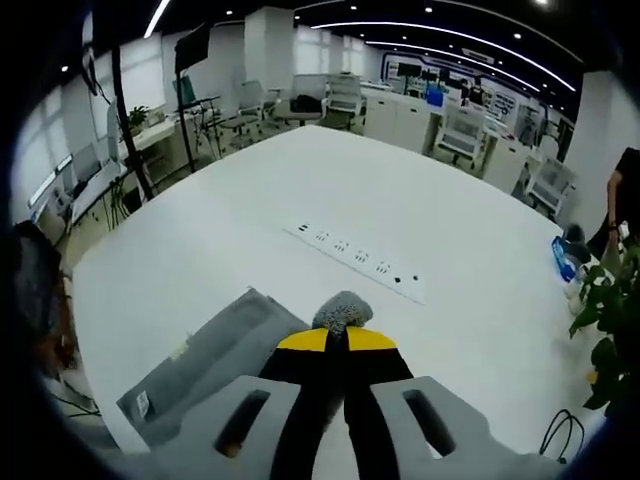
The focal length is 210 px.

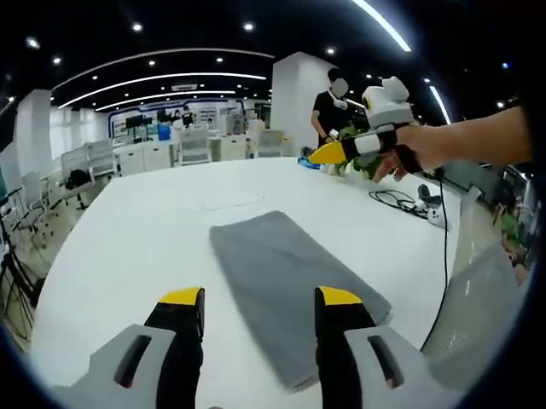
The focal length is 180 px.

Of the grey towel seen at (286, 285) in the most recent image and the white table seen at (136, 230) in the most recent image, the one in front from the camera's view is the grey towel.
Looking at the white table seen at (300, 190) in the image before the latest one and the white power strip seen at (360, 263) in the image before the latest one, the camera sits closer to the white power strip.
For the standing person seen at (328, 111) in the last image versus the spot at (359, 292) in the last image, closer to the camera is the spot at (359, 292) in the last image.
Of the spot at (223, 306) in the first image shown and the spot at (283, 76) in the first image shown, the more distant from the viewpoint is the spot at (283, 76) in the first image shown.
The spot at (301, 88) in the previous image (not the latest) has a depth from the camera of seven feet.
